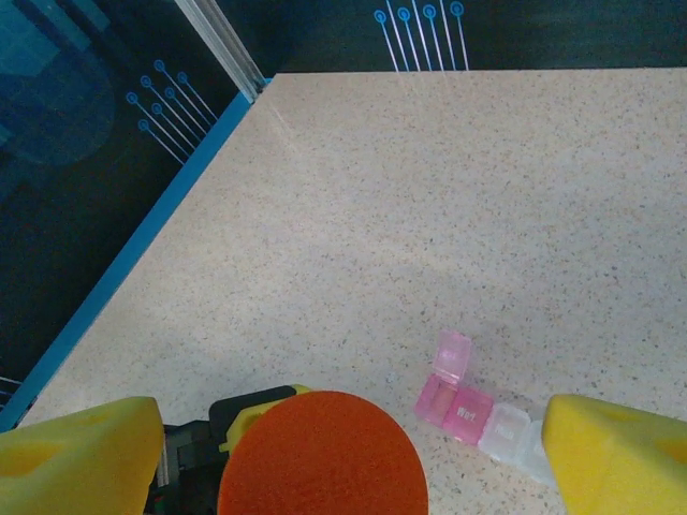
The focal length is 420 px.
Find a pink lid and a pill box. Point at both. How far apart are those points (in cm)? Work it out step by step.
Pink lid: at (451, 355), depth ≈ 34.3 cm
Pill box: at (472, 412), depth ≈ 32.8 cm
Offset in the image plane ≈ 4.4 cm
Depth offset = 34.3 - 32.8 = 1.5 cm
Distance = √(offset in the image plane² + depth offset²) = √(4.4² + 1.5²) = 4.6 cm
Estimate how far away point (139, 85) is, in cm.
66.2
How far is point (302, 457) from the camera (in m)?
0.101
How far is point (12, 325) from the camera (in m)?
0.598
